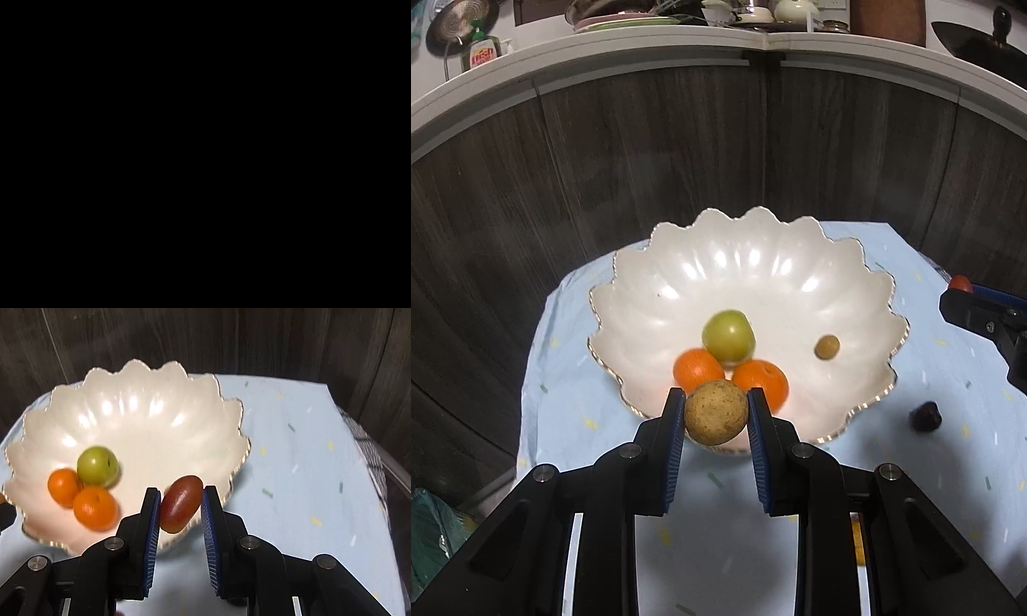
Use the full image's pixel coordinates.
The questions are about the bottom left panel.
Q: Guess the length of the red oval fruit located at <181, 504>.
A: ~3.0 centimetres
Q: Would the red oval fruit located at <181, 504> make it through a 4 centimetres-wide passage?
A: yes
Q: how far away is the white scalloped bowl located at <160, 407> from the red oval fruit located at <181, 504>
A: ~26.0 centimetres
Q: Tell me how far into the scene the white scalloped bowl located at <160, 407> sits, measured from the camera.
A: ~36.1 centimetres
